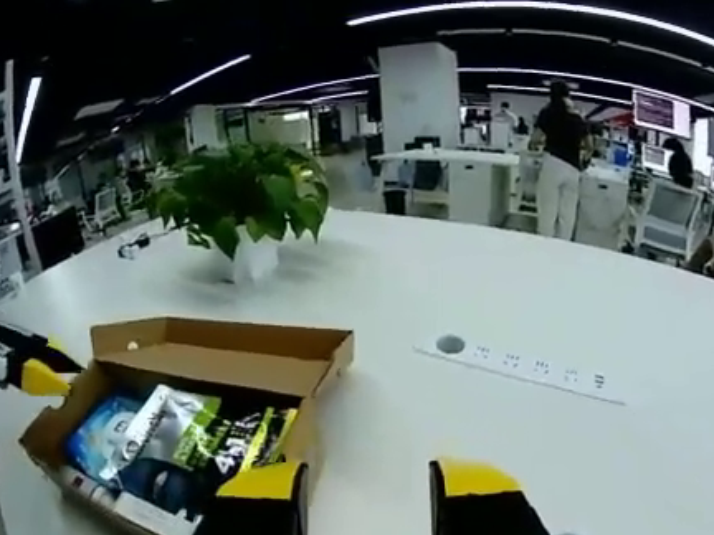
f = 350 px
camera-to-point at x=594, y=180 distance (millimeters): 2166
est. distance the point at x=139, y=132 to the point at x=453, y=471 (millimeters): 6843
depth offset the point at x=587, y=421 relative to the point at x=453, y=471 (millimeters): 204
depth to the point at x=133, y=236 (millimeters): 1313
camera range to the point at x=139, y=132 (millimeters): 5068
the point at x=427, y=349 depth (from camera) (millimeters): 453
distance from the point at x=133, y=236 to the point at x=427, y=349 (millimeters): 1407
